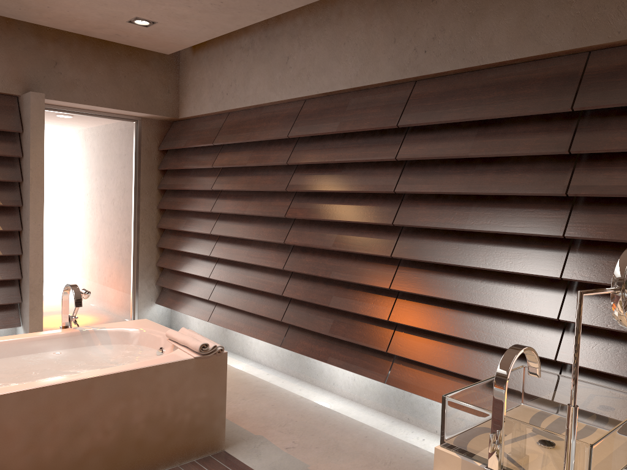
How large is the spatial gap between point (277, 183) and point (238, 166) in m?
0.64

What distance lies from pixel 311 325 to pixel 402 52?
6.06 ft

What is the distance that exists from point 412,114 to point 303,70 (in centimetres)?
109

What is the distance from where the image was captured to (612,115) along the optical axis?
2372 mm

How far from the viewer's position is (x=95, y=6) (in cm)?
361

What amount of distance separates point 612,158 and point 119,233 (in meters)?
4.18

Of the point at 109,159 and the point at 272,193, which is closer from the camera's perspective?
the point at 272,193

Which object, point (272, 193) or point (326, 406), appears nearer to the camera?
point (326, 406)

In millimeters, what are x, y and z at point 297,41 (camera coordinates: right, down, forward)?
(-111, -1378, 3874)

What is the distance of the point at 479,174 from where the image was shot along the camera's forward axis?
2809 mm

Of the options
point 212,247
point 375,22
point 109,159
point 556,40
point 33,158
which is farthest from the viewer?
point 109,159

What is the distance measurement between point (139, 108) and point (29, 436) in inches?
134

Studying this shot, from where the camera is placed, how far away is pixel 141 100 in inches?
192

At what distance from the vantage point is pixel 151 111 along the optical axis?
495cm

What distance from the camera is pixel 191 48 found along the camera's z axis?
16.3 feet

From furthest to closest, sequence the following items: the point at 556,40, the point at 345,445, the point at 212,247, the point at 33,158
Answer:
the point at 212,247
the point at 33,158
the point at 345,445
the point at 556,40

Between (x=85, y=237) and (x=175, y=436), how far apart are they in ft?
9.57

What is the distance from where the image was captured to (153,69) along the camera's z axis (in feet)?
16.2

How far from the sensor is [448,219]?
291 cm

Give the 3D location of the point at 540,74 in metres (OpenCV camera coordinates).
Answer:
(1.10, -0.78, 2.63)

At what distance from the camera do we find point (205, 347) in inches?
102

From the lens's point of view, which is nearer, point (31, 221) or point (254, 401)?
point (254, 401)

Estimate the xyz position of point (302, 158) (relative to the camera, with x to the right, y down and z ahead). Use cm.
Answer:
(-7, -53, 376)
